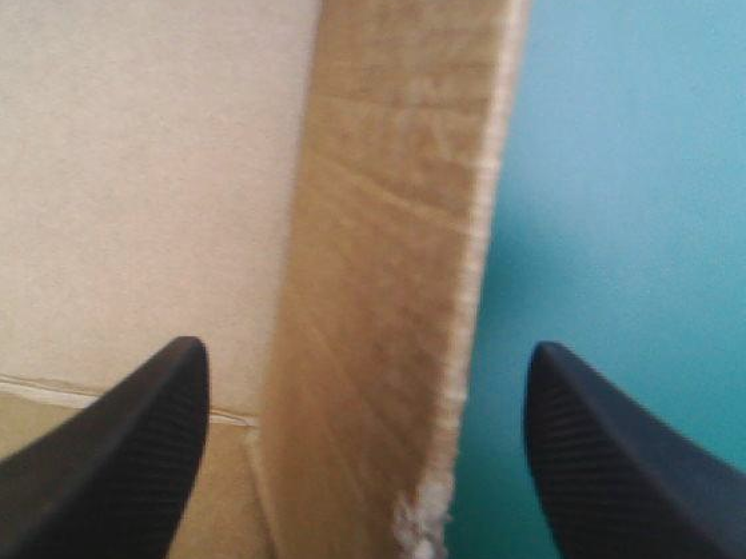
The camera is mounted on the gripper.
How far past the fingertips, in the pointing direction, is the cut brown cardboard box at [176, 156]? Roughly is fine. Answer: I'd say 9cm.
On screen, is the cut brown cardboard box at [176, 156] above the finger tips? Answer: Yes.
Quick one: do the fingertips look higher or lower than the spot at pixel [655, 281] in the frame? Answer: The fingertips are lower in the frame.
